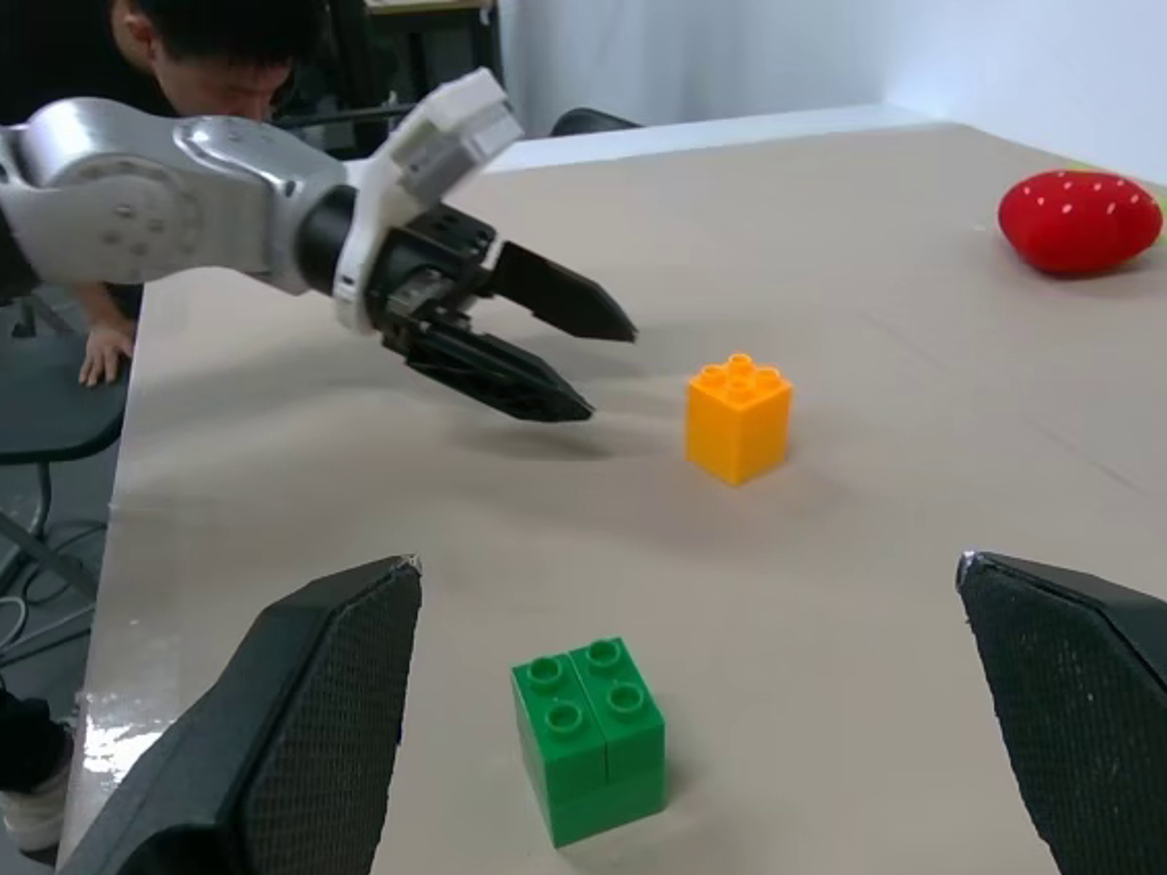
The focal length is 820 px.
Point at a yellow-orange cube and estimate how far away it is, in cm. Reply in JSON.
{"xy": [739, 402], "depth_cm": 31.0}
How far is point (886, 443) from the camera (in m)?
0.346
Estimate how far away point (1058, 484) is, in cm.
31.9
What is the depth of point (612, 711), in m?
0.188
